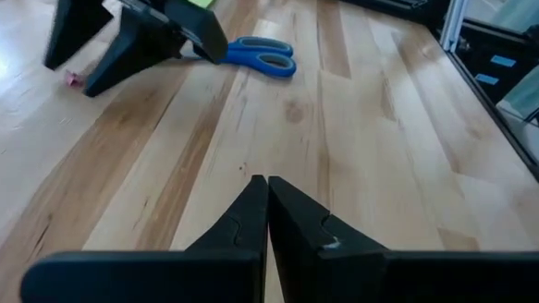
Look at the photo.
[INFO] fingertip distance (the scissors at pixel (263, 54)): 25 centimetres.
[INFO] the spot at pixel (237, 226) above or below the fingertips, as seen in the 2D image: Below.
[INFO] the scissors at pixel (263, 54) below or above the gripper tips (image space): Above.
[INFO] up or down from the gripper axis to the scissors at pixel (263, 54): Up.
